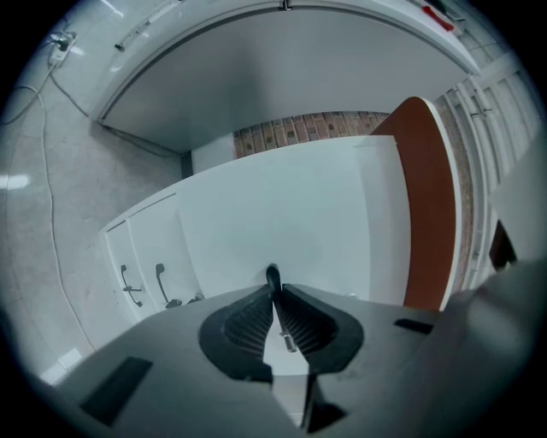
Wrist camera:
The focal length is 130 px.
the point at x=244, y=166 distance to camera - 125 mm
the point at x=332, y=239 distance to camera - 128 mm
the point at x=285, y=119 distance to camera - 602 mm
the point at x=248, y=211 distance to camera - 130 mm
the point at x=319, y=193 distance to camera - 124 mm
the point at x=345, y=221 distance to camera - 125 mm
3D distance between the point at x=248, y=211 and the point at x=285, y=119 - 728 mm
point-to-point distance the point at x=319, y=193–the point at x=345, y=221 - 41 mm
